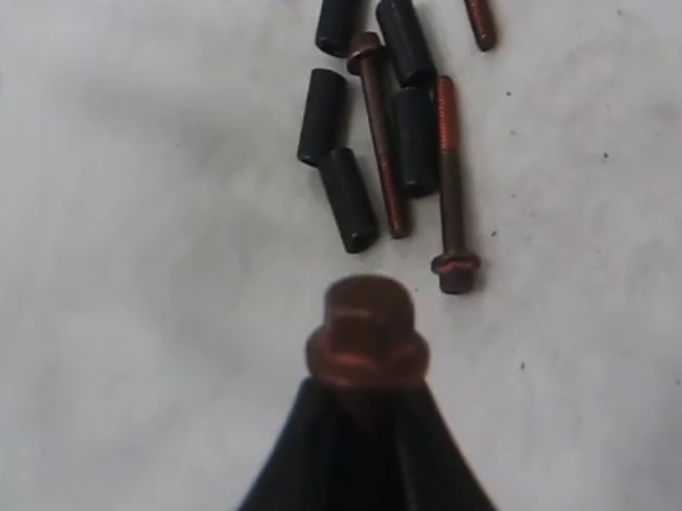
* **the point at <40, 390> z distance from camera:** 38 cm
* **depth gap the point at <108, 262> vs the point at <242, 421>:** 5 cm
* **the point at <152, 510>/the point at <653, 470> closer to camera:** the point at <653, 470>
* **spatial distance the point at <242, 421> to the point at <323, 211>:** 9 cm
* **distance from camera to the point at <323, 211>:** 30 cm
* **the point at <424, 240> camera depth:** 28 cm
* **the point at <152, 510> → the point at <108, 262> length:** 12 cm
